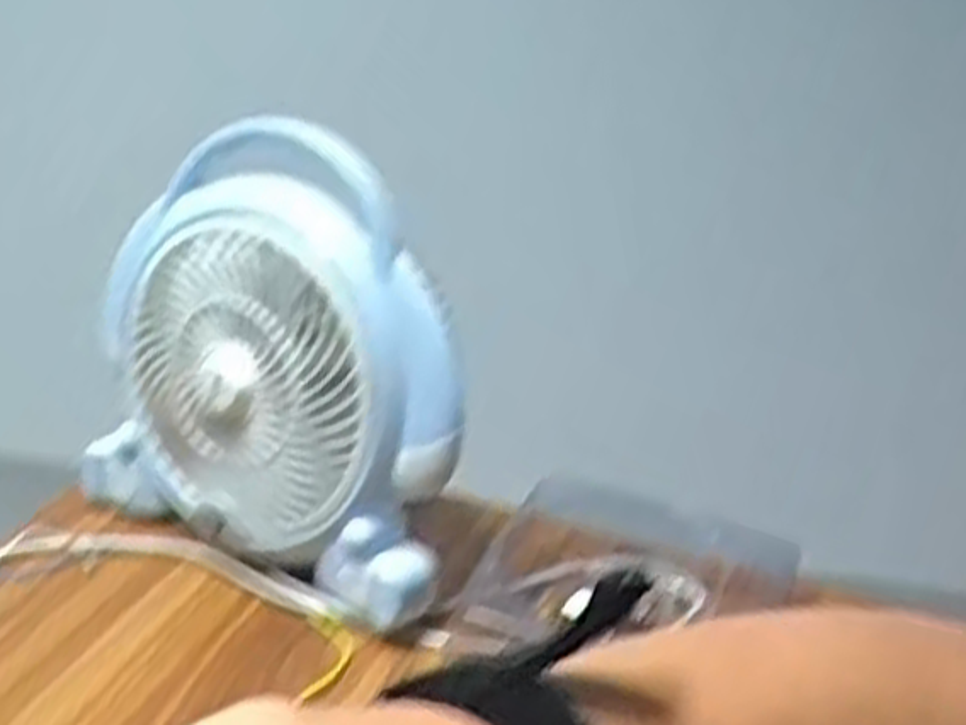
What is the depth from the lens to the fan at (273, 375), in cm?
79.1
